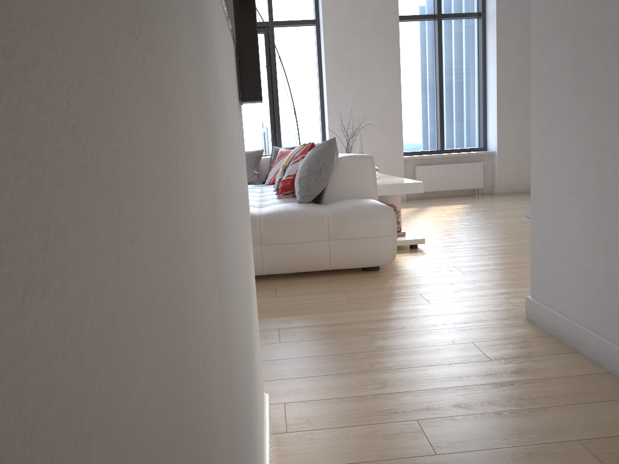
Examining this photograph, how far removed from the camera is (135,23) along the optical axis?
0.79ft

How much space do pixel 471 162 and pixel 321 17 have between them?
9.22 feet

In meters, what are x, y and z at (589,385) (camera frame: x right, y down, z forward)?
(0.88, 0.48, 1.69)

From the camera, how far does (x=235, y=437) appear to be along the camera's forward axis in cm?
58

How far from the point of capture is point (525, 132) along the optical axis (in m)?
7.32

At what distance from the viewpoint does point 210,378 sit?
0.41 m

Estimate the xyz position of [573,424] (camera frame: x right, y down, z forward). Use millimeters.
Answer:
(724, 527, 1468)

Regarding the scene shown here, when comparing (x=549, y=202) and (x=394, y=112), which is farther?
(x=394, y=112)

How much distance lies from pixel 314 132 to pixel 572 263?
19.2 feet

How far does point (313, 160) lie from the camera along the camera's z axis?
11.6 ft

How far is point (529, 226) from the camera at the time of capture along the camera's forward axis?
467cm

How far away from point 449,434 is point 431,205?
544cm

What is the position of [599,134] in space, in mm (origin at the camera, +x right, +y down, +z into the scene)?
(955, -321, 1763)

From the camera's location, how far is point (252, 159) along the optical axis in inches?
237

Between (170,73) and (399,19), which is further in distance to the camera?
(399,19)

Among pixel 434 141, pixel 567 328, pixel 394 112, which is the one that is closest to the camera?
pixel 567 328

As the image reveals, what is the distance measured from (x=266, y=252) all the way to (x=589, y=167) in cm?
188

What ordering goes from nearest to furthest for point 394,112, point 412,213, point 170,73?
1. point 170,73
2. point 412,213
3. point 394,112

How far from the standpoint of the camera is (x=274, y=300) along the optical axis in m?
2.86

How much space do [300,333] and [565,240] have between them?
113cm

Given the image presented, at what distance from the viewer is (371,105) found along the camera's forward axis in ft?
23.3

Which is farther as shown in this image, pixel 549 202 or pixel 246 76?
pixel 549 202

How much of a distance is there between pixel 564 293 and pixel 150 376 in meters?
2.11
